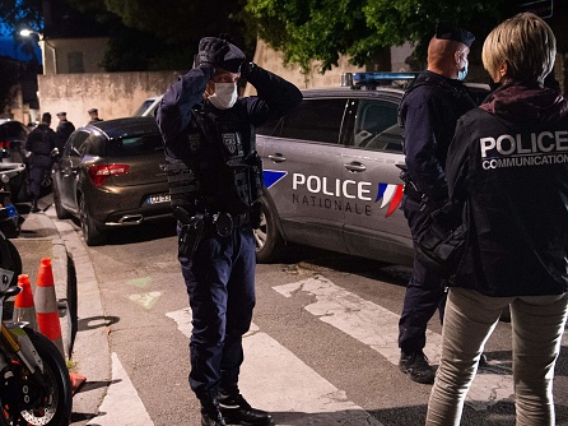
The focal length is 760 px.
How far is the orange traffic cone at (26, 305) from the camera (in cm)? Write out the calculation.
Edges: (26, 274), (33, 329)
Real size ~ 33.3 cm
Apparent size = sqrt((33 - 26)**2 + (329 - 274)**2) = 55 px
Distance from the camera = focal length * real size / apparent size = 760 * 33.3 / 55 = 460.1 cm
